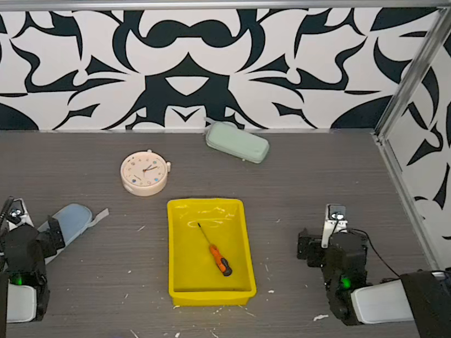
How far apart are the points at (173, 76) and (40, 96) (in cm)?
38.4
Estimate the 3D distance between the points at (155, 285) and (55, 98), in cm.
61.0
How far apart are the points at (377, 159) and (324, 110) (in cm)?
20.7
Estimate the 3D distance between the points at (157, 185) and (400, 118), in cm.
73.1
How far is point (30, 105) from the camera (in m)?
1.20
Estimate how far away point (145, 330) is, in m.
0.87
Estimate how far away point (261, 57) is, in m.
1.10
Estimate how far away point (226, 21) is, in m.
1.03
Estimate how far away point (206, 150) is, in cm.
118.4
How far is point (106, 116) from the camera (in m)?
1.25
